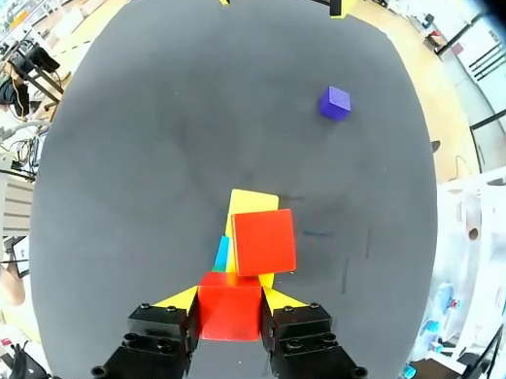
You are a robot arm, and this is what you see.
- Distance from camera: which is greater, the top red cube near <264, 243> or the purple cube near <335, 100>?
= purple cube
- How wide does the hand have to open to take the top red cube near <264, 243>, in cm?
= 2.9
